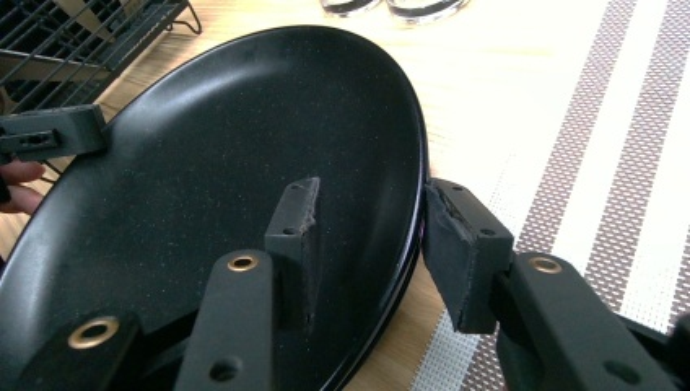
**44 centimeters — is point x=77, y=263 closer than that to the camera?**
yep

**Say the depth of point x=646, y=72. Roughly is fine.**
about 15 centimeters

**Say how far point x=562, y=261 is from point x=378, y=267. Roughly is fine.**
about 5 centimeters

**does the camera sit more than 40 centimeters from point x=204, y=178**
nope

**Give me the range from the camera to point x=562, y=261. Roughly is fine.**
about 7 centimeters

